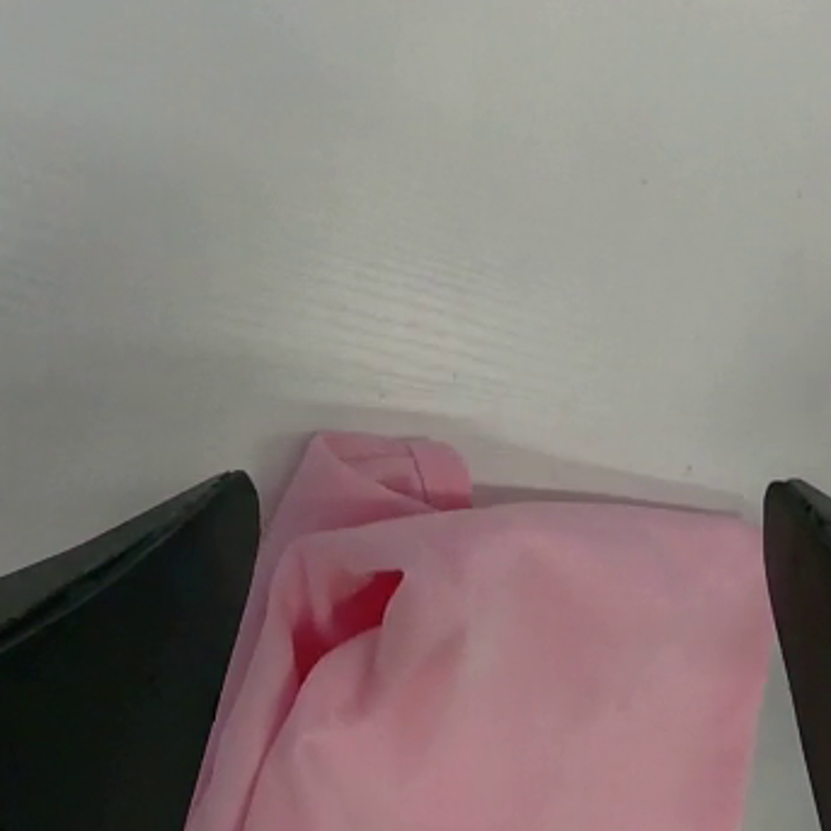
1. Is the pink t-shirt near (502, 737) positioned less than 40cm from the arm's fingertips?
yes
